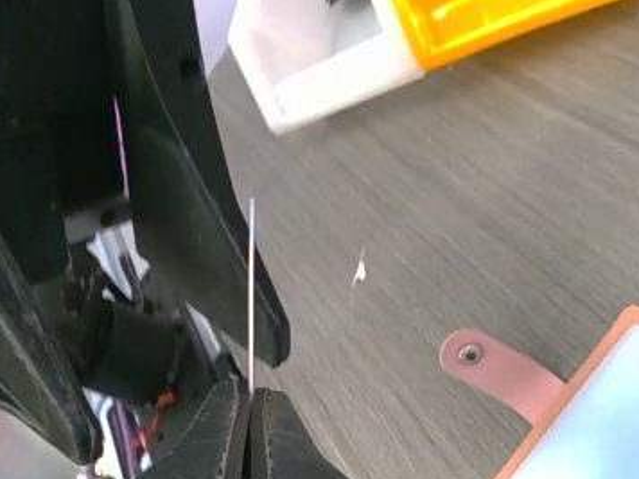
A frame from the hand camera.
Query: From the camera, how far is point (288, 38)? Reply in plain English.
Result: The z-distance from the camera to point (288, 38) is 52 cm.
Query: What's the camera's distance to point (376, 183)? Reply in plain English.
Result: The z-distance from the camera to point (376, 183) is 46 cm.
Query: Tell me the distance between point (376, 183) and point (449, 106). Reply in plain English.
Result: Point (449, 106) lies at a distance from point (376, 183) of about 6 cm.
Query: I want the depth gap: how far behind point (27, 341) is point (126, 449)? Reply in plain English.
Result: The distance from the camera to point (126, 449) exceeds that to point (27, 341) by 35 cm.
